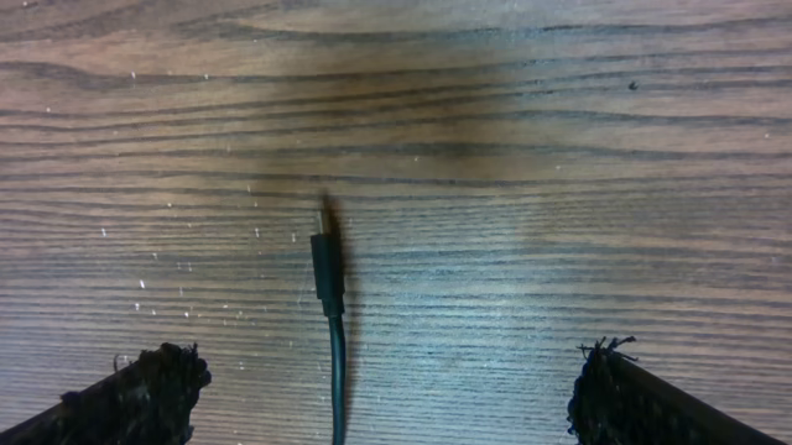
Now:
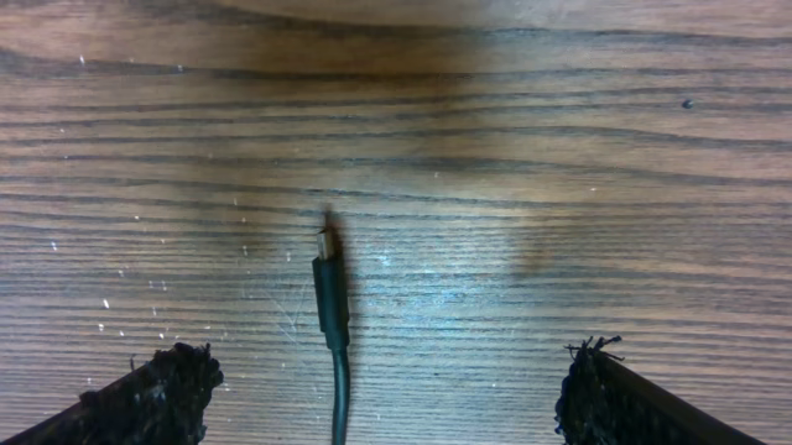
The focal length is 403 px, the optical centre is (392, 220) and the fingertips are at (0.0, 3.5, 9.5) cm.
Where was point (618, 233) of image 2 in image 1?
[586, 208]
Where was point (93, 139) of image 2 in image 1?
[138, 138]
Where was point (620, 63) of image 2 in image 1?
[568, 53]
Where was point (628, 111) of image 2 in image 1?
[580, 95]
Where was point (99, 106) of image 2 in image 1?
[144, 111]
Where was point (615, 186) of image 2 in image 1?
[578, 163]
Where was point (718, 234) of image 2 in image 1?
[683, 207]
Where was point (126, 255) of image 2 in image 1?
[160, 239]
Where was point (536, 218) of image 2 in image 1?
[509, 196]
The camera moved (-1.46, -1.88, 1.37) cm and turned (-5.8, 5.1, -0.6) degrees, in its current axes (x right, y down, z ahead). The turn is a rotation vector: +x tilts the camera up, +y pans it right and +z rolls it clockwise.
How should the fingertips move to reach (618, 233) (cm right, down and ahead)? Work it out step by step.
In image 1: (586, 208)
Lens distortion: small
Corrected for the turn = (586, 208) rotated by (5.8, -5.1, 0.6) degrees = (545, 170)
Disparity in x = 545 − 618 = -73 px
Pixels from centre = 545 − 392 = 153 px
Depth = (focal length × move right − pixels from centre × move ahead) ÷ disparity = (403 × (-1.46) − 153 × 1.37) ÷ (-73) = (-588.38 − 209.61) ÷ (-73) = -797.99 ÷ (-73) = 10.9 cm
Right of the camera = (x − centre x) × depth ÷ focal length = (618 − 392) × 10.9 ÷ 403 = 6.1 cm
Down from the camera = (y − centre y) × depth ÷ focal length = (233 − 220) × 10.9 ÷ 403 = 0.4 cm
From the fingertips = (right, down, depth) − fingertips = (6.1, 0.4, 10.9) − (0.0, 3.5, 9.5) = (6.1, -3.1, 1.4) cm
Would the fingertips close on that exact spot? no
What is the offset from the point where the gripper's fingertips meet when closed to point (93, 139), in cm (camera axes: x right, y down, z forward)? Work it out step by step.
In image 1: (138, 138)
Lens distortion: small
Corrected for the turn = (138, 138) rotated by (5.8, -5.1, 0.6) degrees = (78, 84)
Disparity in y = 84 − 139 = -55 px
Pixels from centre = 84 − 220 = -136 px
Depth = (focal length × move down − pixels from centre × move ahead) ÷ disparity = (403 × (-1.88) − (-136) × 1.37) ÷ (-55) = (-757.64 − (-186.32)) ÷ (-55) = -571.32 ÷ (-55) = 10.4 cm
Right of the camera = (x − centre x) × depth ÷ focal length = (93 − 392) × 10.4 ÷ 403 = -7.7 cm
Down from the camera = (y − centre y) × depth ÷ focal length = (139 − 220) × 10.4 ÷ 403 = -2.1 cm
From the fingertips = (right, down, depth) − fingertips = (-7.7, -2.1, 10.4) − (0.0, 3.5, 9.5) = (-7.7, -5.6, 0.9) cm
Would the fingertips close on that exact spot? no
